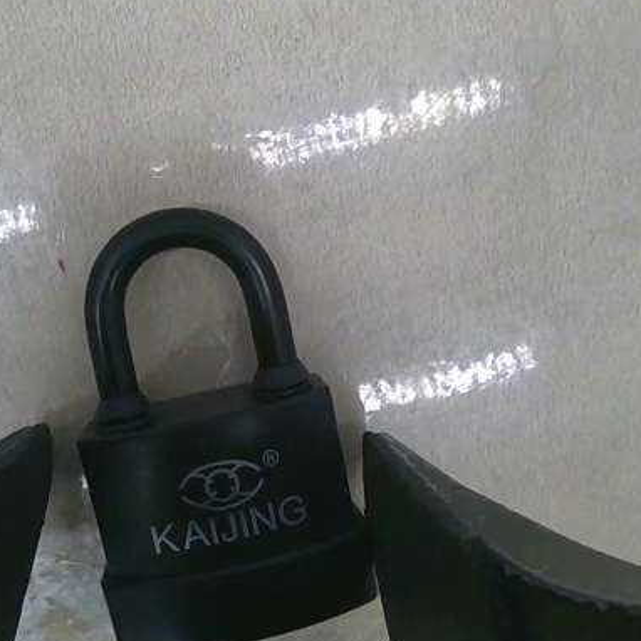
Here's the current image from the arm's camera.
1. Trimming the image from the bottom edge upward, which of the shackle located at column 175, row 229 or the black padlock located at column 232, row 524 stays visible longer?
the shackle
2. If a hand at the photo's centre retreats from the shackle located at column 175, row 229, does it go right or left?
right
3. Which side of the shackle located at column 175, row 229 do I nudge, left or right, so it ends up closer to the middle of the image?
left
